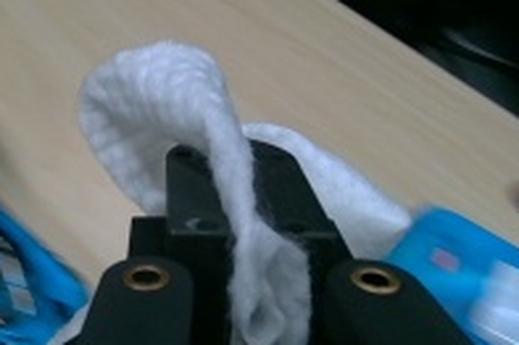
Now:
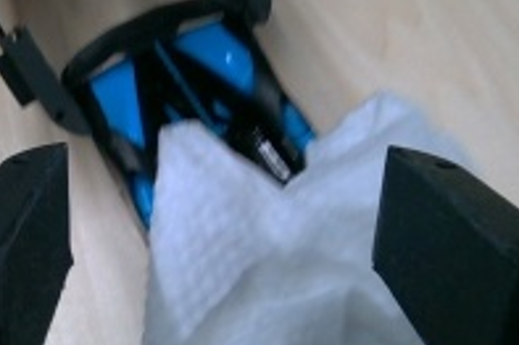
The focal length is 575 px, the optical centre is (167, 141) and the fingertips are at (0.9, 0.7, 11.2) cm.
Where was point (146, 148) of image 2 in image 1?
out of view
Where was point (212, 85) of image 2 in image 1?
out of view
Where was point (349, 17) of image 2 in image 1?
[30, 149]
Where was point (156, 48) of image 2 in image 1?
out of view
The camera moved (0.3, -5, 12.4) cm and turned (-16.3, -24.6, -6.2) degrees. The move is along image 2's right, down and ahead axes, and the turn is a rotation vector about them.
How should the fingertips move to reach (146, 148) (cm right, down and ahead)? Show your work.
In image 1: out of view, so can't triangulate
Depth ≈ 17.9 cm
Right of the camera = (x - centre x) · depth / focal length = (146 - 167) · 17.9 / 575 = -0.7 cm
Down from the camera = (y - centre y) · depth / focal length = (148 - 141) · 17.9 / 575 = 0.2 cm
From the fingertips = (right, down, depth) - fingertips = (-0.7, 0.2, 17.9) - (0.9, 0.7, 11.2) = (-1.6, -0.5, 6.7) cm
Is that point where the fingertips would close? no
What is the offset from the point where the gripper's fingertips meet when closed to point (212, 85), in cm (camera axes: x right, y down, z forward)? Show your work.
In image 1: out of view, so can't triangulate
Depth ≈ 18.9 cm
Right of the camera = (x - centre x) · depth / focal length = (212 - 167) · 18.9 / 575 = 1.5 cm
Down from the camera = (y - centre y) · depth / focal length = (85 - 141) · 18.9 / 575 = -1.8 cm
From the fingertips = (right, down, depth) - fingertips = (1.5, -1.8, 18.9) - (0.9, 0.7, 11.2) = (0.6, -2.5, 7.7) cm
Is that point where the fingertips would close? no
